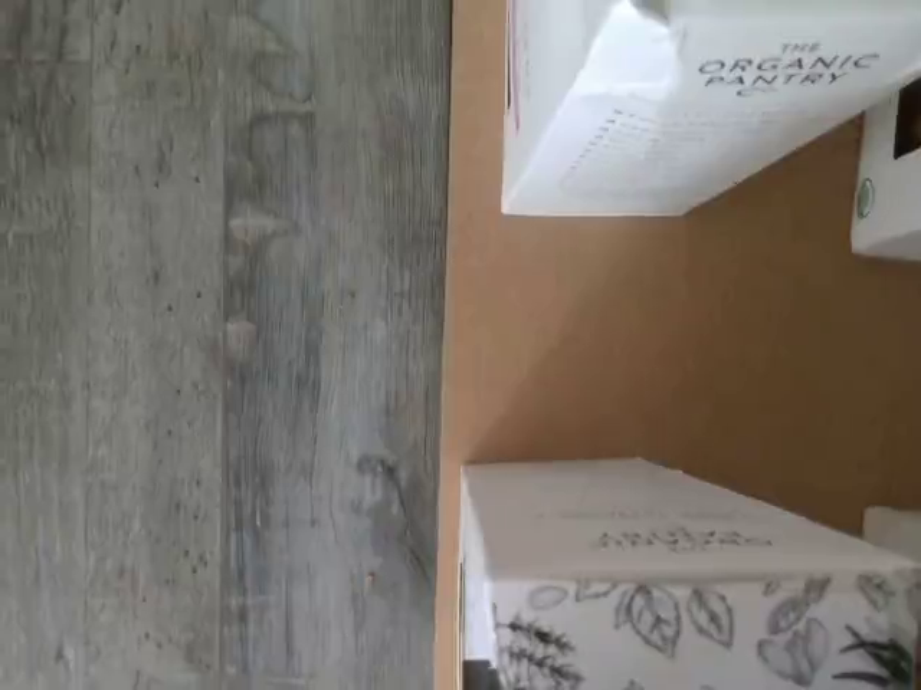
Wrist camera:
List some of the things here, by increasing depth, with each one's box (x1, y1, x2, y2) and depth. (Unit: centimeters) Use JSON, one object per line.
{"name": "white cardboard box", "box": [502, 0, 921, 216], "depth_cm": 16.9}
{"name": "white cardboard box", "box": [852, 80, 921, 260], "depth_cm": 28.5}

